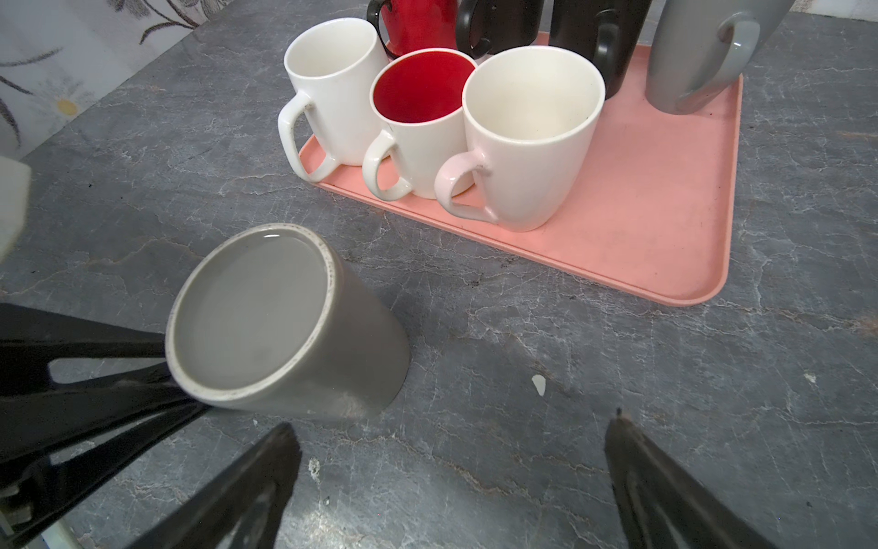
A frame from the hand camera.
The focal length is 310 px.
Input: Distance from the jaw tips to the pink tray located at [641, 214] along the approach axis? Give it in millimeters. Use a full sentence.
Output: To be level with the pink tray located at [641, 214], the gripper must still advance 178mm.
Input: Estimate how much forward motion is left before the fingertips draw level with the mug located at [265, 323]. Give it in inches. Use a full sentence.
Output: Measured along the approach axis, the fingertips are short of the mug located at [265, 323] by 2.1in.
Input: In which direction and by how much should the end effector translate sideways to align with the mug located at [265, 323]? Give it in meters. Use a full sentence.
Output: I need to move sideways to line up with the mug located at [265, 323], and the move is 0.082m to the left.
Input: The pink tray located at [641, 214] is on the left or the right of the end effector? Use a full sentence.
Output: To center on the pink tray located at [641, 214], the arm must translate right.
